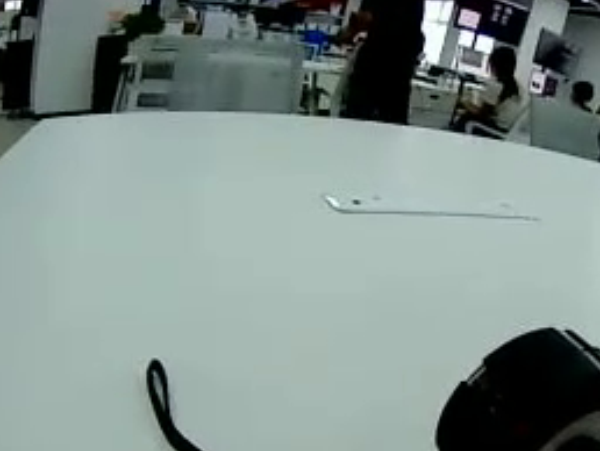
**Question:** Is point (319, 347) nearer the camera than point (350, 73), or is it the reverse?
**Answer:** point (319, 347)

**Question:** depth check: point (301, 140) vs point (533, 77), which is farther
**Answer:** point (533, 77)

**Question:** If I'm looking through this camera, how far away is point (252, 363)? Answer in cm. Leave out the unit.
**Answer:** 27.8

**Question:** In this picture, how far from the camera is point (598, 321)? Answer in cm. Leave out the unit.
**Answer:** 36.5

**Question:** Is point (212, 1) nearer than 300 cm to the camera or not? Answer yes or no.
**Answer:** no

